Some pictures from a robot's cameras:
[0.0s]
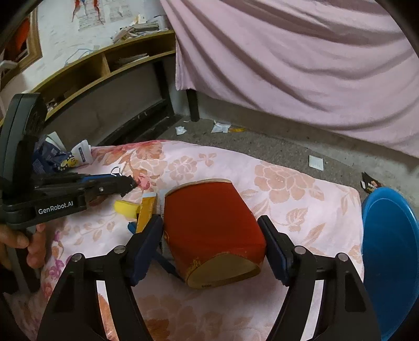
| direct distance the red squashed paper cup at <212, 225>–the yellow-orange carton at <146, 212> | 7.4cm. |
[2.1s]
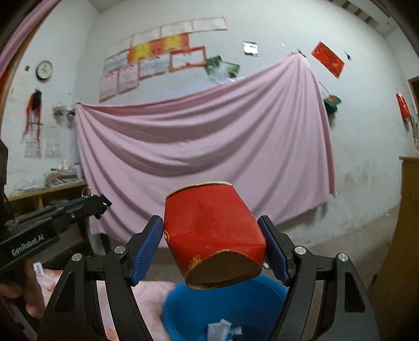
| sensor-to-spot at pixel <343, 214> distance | 95.4cm. |
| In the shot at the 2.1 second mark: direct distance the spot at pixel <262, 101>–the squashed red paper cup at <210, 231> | 102.0cm. |
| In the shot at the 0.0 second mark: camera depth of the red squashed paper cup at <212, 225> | 9.9cm. |
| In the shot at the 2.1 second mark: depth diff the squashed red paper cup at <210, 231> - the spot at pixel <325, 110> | -72.9cm. |
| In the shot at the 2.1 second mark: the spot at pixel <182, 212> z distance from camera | 11.4cm. |
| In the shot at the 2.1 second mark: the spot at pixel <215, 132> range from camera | 95.4cm. |
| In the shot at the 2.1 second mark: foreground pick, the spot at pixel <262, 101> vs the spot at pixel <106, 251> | The spot at pixel <262, 101>. |
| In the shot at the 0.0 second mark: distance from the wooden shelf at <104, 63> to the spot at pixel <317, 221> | 83.0cm. |
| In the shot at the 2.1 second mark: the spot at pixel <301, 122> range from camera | 87.9cm. |
